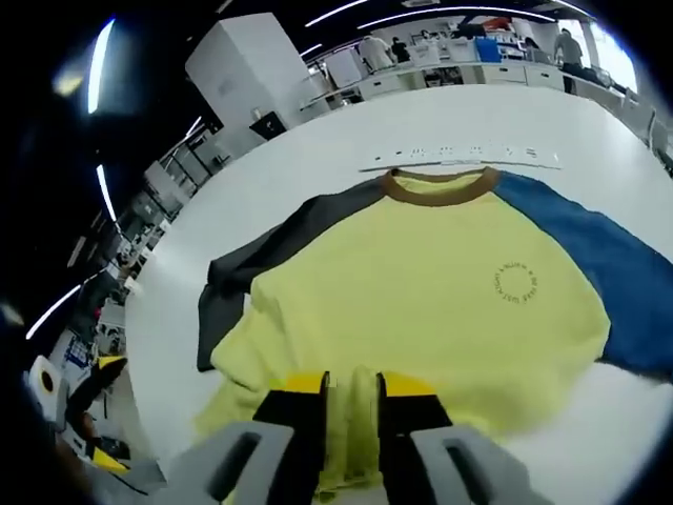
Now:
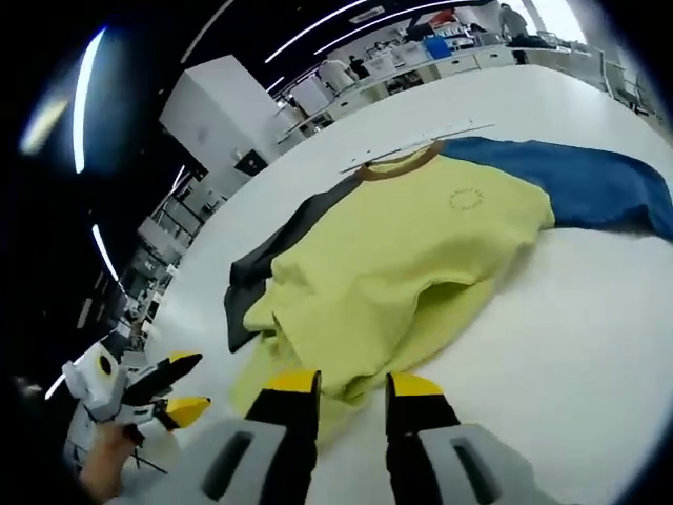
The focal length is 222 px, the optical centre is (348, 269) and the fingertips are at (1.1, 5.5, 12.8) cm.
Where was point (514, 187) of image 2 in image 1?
[574, 283]
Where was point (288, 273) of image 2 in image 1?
[268, 305]
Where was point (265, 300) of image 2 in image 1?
[238, 331]
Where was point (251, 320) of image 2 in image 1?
[218, 359]
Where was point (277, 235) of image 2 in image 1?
[268, 236]
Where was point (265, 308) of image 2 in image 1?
[236, 345]
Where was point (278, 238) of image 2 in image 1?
[268, 242]
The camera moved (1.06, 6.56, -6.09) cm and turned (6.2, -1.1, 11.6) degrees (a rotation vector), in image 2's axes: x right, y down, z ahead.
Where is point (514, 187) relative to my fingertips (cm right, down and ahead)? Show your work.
In image 1: (574, 283)
Lens distortion: too large to triangulate
Depth by eye ≈ 15.5 cm
Right of the camera ≈ 15.6 cm
Down from the camera ≈ -7.7 cm
Offset = (right, down, depth) - fingertips = (15.6, -7.7, 15.5) - (1.1, 5.5, 12.8) = (14.5, -13.2, 2.7) cm
Between the fingers? no
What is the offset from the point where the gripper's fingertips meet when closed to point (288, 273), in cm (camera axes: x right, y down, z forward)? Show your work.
In image 1: (268, 305)
Lens distortion: small
With the camera's turn undone = (268, 305) rotated by (-6.2, 1.1, -11.6) degrees = (282, 345)
Shift in y = 345 - 273 = 72 px
Pixels from centre = 345 - 269 = 76 px
Depth = (focal length * move down - pixels from centre * move ahead) / shift = (222 * 6.56 - 76 * (-6.09)) / 72 = (1456.32 - (-462.84)) / 72 = 1919.16 / 72 = 26.7 cm
Right of the camera ≈ -7.4 cm
Down from the camera ≈ 0.5 cm
Offset = (right, down, depth) - fingertips = (-7.4, 0.5, 26.7) - (1.1, 5.5, 12.8) = (-8.5, -5.0, 13.9) cm
Between the fingers? no
